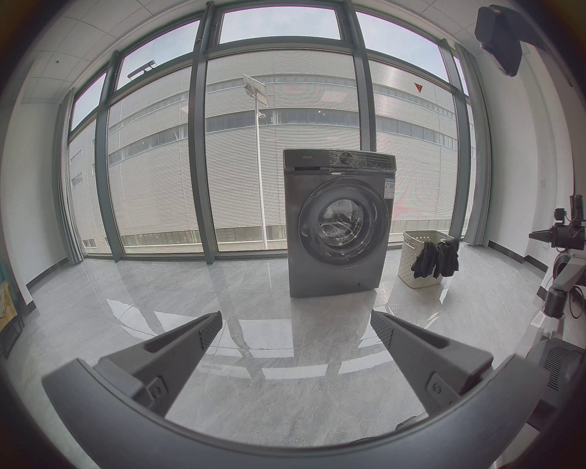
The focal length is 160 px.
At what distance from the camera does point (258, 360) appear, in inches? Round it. 22
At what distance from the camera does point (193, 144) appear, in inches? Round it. 41
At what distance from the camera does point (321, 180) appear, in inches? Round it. 28
